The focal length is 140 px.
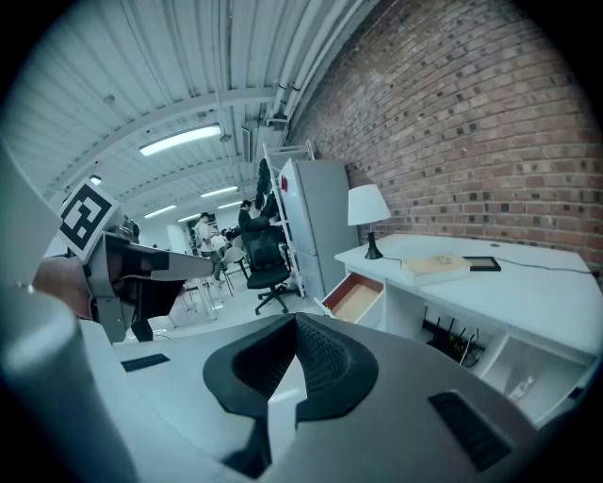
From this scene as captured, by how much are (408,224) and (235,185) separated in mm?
4663

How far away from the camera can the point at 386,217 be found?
0.584 metres

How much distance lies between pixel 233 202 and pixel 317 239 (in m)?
4.000

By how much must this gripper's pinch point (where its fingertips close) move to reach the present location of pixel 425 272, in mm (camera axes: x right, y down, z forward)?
(407, 46, 260)

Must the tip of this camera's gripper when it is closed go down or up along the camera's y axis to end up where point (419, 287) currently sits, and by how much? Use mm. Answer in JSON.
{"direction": "down", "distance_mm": 97}

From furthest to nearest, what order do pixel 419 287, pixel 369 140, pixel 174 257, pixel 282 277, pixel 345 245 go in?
pixel 282 277, pixel 345 245, pixel 369 140, pixel 419 287, pixel 174 257

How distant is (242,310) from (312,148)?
2410 mm

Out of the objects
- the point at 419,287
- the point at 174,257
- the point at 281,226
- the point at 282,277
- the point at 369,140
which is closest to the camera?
the point at 174,257

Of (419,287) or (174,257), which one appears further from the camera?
(419,287)

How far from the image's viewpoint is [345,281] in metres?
0.872

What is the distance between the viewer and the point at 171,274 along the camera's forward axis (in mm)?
130

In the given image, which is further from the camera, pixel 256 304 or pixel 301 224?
pixel 256 304

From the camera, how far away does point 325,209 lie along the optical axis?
48.60 inches

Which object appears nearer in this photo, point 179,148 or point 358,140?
point 358,140

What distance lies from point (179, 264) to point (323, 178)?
4.148 ft

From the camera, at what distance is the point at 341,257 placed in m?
0.855

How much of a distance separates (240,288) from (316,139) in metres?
2.763

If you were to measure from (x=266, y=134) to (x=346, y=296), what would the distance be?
2.581 meters

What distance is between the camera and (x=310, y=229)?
47.29 inches

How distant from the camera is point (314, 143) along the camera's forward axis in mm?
1706

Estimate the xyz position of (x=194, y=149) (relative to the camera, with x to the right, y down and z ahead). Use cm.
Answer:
(-209.0, -181.3, 216.6)

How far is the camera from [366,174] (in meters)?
1.140

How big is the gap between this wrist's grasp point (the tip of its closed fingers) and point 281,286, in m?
2.086

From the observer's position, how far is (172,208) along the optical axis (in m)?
3.769

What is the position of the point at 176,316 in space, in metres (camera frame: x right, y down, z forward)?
(-1.990, 1.216, 1.720)

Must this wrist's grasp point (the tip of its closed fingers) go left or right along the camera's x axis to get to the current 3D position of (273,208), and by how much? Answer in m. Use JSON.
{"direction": "left", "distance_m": 0.310}

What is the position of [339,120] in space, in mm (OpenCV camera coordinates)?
(396, -1213, 1161)
